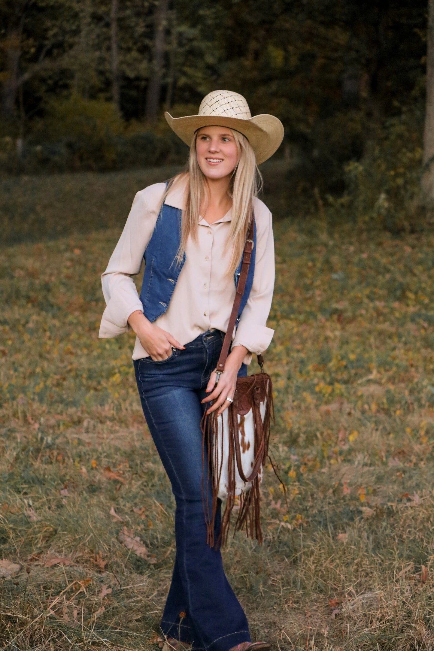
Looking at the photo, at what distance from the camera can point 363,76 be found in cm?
4268

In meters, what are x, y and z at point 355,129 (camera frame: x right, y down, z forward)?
(3.23, -4.56, 36.85)

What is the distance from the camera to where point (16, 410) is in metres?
12.0

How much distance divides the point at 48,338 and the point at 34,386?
394cm

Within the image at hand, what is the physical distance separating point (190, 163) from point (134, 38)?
3589 cm

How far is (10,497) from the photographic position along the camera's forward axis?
356 inches

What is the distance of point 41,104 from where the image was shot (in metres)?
60.2

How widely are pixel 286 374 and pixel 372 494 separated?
16.4 feet

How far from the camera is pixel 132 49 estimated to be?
142ft

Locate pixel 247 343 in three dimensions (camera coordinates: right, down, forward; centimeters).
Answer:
(12, 7, 622)

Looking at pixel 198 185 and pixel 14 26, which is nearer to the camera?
pixel 198 185

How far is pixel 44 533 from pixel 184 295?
2.60m

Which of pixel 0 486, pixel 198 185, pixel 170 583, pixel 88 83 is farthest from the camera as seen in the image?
pixel 88 83

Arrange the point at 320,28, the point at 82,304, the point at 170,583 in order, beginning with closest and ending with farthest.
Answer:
the point at 170,583, the point at 82,304, the point at 320,28

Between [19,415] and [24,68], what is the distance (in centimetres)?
3828

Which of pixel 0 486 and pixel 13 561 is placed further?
pixel 0 486

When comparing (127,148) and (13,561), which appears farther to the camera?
(127,148)

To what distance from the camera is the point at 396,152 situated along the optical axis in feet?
97.1

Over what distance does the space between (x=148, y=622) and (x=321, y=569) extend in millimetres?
1067

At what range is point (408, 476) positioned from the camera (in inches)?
388

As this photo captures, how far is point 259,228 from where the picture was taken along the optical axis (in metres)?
6.34

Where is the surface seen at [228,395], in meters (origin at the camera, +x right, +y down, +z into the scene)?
(0.04, 0.27, 6.06)

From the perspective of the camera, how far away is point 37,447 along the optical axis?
1067cm
